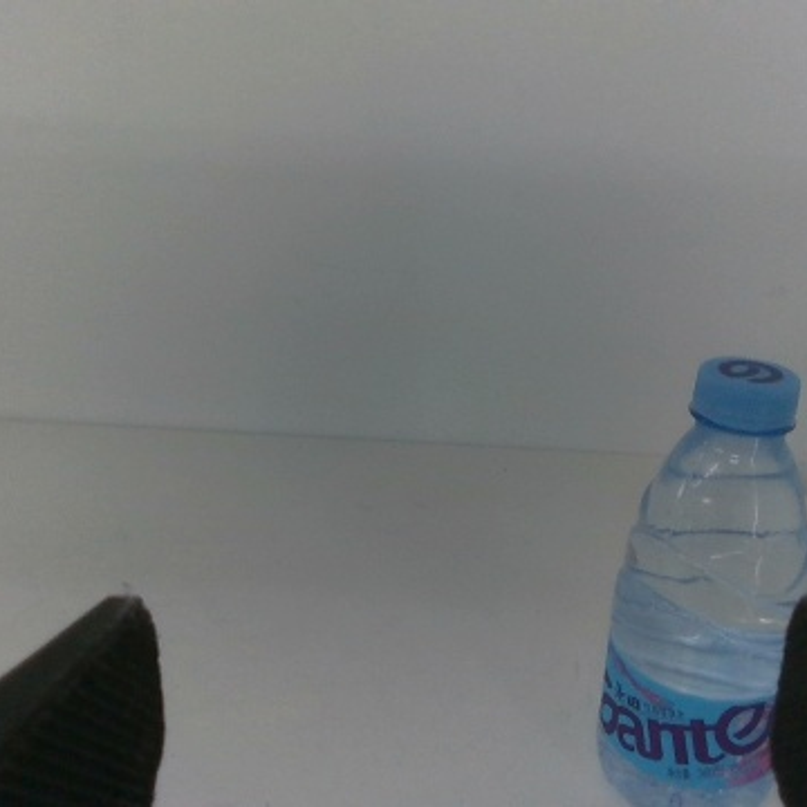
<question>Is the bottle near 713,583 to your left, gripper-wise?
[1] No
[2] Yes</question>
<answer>1</answer>
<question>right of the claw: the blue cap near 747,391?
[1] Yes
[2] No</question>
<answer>1</answer>
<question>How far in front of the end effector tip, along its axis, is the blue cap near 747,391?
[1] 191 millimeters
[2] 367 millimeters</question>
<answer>1</answer>
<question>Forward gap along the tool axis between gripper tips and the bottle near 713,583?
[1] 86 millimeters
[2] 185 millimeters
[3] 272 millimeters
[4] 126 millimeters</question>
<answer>2</answer>
